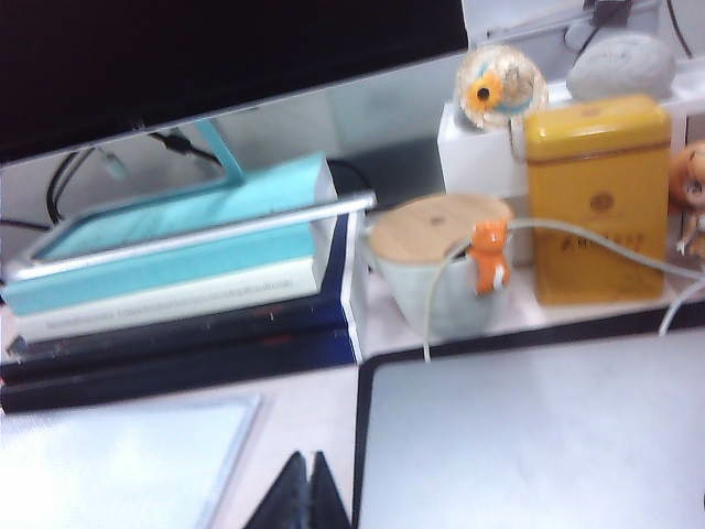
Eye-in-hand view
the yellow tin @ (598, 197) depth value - 32.3 cm.
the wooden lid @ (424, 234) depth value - 35.1 cm.
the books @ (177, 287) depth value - 38.8 cm.
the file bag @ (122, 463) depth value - 33.1 cm.
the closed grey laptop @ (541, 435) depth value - 24.5 cm.
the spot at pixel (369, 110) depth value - 55.7 cm.
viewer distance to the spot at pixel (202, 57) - 37.8 cm.
